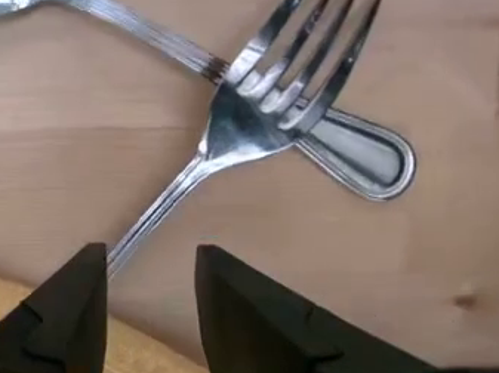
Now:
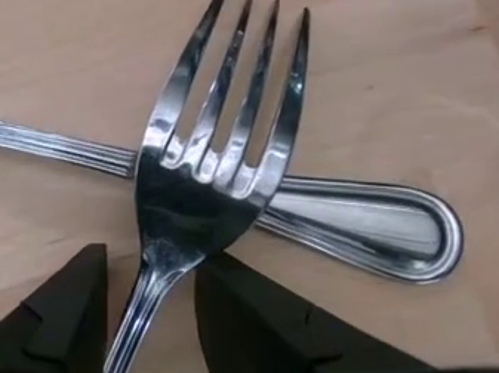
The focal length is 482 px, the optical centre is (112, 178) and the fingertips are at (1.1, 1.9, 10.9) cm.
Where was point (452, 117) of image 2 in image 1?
[444, 88]
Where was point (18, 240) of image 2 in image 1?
[98, 94]
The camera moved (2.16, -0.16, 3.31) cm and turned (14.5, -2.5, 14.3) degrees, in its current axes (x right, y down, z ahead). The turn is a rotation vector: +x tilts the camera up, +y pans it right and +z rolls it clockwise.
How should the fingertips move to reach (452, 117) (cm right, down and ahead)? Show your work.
In image 1: (444, 88)
Lens distortion: small, but the shift is too small to rely on once the turn is undone
Depth: about 11.0 cm
Right of the camera = (x - centre x) * depth / focal length = (452 - 112) * 11.0 / 482 = 7.8 cm
Down from the camera = (y - centre y) * depth / focal length = (117 - 178) * 11.0 / 482 = -1.4 cm
Offset = (right, down, depth) - fingertips = (7.8, -1.4, 11.0) - (1.1, 1.9, 10.9) = (6.7, -3.3, 0.1) cm
If I closed now, would that point be between the fingertips? no
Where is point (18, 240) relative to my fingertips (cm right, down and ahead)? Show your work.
In image 1: (98, 94)
Lens distortion: small
With the camera's turn undone = (98, 94) rotated by (-14.5, 2.5, -14.3) degrees = (114, 219)
Parallax in x = 114 - 18 = 96 px
Pixels from centre = 114 - 112 = 2 px
Depth = (focal length * move right - pixels from centre * move ahead) / parallax = (482 * 2.16 - 2 * 3.31) / 96 = (1041.12 - 6.62) / 96 = 1034.5 / 96 = 10.8 cm
Right of the camera = (x - centre x) * depth / focal length = (18 - 112) * 10.8 / 482 = -2.1 cm
Down from the camera = (y - centre y) * depth / focal length = (240 - 178) * 10.8 / 482 = 1.4 cm
Offset = (right, down, depth) - fingertips = (-2.1, 1.4, 10.8) - (1.1, 1.9, 10.9) = (-3.2, -0.5, -0.1) cm
If I closed now, would that point be between the fingertips? maybe
